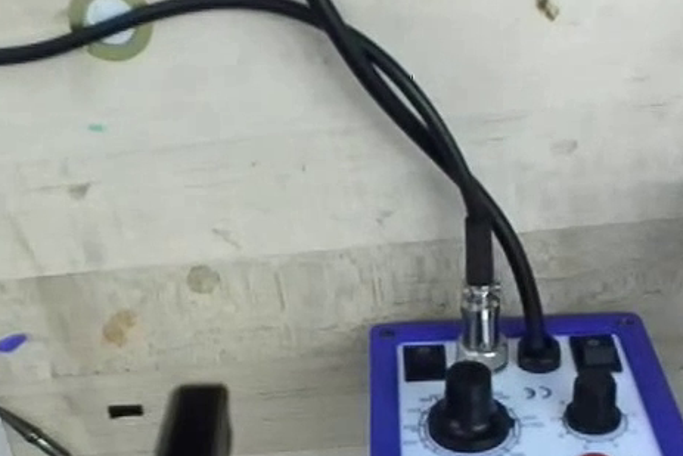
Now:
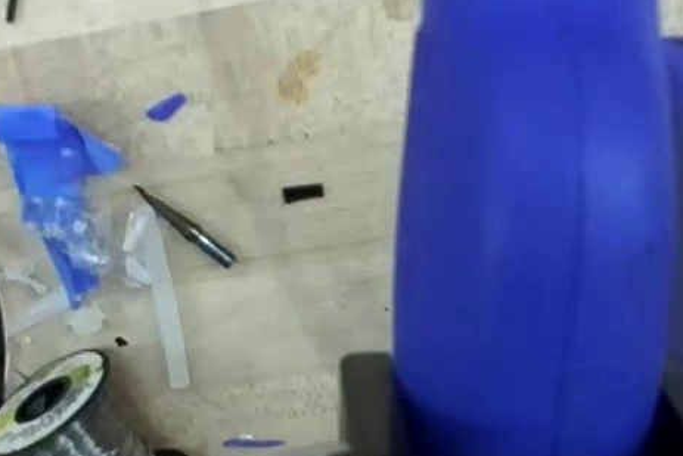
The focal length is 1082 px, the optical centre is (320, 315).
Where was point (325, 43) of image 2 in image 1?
[140, 305]
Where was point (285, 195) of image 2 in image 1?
[111, 412]
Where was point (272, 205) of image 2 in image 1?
[100, 418]
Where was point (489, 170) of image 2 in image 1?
out of view
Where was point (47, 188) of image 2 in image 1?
out of view
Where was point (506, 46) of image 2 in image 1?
out of view
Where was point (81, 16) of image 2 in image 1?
out of view
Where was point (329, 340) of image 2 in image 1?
out of view
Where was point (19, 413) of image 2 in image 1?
out of view
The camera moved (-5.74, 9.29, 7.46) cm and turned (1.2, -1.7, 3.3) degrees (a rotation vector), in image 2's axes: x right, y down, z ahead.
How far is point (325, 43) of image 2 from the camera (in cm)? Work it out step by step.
In image 1: (140, 305)
Lens distortion: small
Without the rotation = (140, 305) rotated by (-1.2, 1.7, -3.3) degrees = (173, 337)
Shift in y = 337 - 43 = 294 px
Pixels from centre = 337 - 315 = 22 px
Depth = (focal length × move down - pixels from centre × move ahead) / shift = (1082 × 9.29 - 22 × 7.46) / 294 = (10051.78 - 164.12) / 294 = 9887.66 / 294 = 33.6 cm
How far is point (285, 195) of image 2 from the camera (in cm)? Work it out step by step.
In image 1: (111, 412)
Lens distortion: small
Without the rotation = (111, 412) rotated by (-1.2, 1.7, -3.3) degrees = (150, 445)
Shift in y = 445 - 195 = 250 px
Pixels from centre = 445 - 315 = 130 px
Depth = (focal length × move down - pixels from centre × move ahead) / shift = (1082 × 9.29 - 130 × 7.46) / 250 = (10051.78 - 969.8) / 250 = 9081.98 / 250 = 36.3 cm
